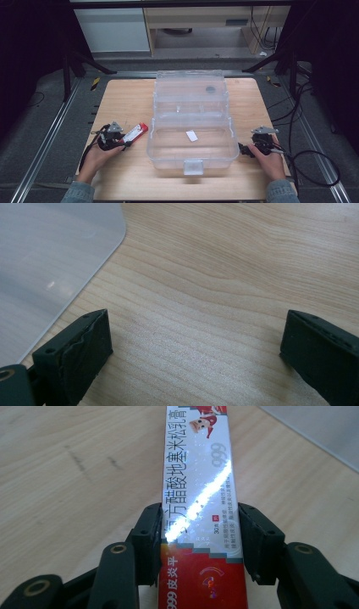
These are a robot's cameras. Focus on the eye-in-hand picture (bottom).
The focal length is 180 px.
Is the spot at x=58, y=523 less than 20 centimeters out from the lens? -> yes
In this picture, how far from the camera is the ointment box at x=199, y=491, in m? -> About 0.094 meters.
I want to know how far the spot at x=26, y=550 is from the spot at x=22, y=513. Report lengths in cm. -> It's about 2.7 centimeters.
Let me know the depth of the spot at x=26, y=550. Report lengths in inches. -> The depth is 4.4 inches.
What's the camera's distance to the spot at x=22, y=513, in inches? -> About 4.8 inches.
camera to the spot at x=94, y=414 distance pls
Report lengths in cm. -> 15.0 centimeters, roughly.
